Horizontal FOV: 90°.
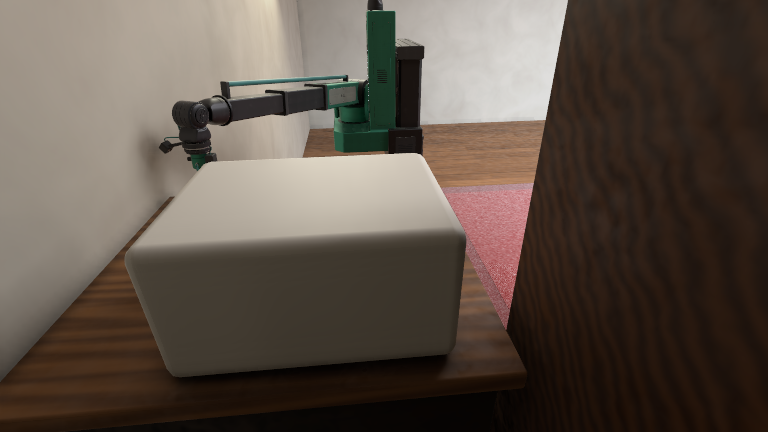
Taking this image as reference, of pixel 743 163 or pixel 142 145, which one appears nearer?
pixel 743 163

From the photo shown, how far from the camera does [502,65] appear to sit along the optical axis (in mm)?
5047

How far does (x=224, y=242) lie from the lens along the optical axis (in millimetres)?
462

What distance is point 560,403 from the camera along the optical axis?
559 millimetres

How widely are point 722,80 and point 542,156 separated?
0.280 m

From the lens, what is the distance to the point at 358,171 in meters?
0.655

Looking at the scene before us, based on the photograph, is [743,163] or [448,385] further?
[448,385]

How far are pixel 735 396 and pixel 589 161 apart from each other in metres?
0.263

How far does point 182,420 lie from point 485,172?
3516 mm

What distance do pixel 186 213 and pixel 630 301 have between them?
0.550m

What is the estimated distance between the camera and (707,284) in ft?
1.030

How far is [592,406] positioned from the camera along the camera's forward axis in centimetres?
48.1

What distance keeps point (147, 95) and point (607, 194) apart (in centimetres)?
107.8

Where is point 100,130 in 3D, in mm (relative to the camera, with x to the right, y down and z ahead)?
(-593, -179, 805)

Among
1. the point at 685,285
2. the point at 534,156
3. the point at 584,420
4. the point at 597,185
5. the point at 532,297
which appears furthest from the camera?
the point at 534,156

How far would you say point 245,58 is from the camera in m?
2.020

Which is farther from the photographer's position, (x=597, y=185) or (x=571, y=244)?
(x=571, y=244)

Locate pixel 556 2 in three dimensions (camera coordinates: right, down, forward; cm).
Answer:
(212.8, -263.4, 475.4)

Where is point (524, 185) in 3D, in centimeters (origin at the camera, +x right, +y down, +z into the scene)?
(124.9, -27.1, 342.6)

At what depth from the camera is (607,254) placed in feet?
1.432

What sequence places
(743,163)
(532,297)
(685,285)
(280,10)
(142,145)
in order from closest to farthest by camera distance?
(743,163) → (685,285) → (532,297) → (142,145) → (280,10)

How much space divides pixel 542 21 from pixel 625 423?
214.36 inches

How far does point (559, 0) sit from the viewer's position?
4.747 meters
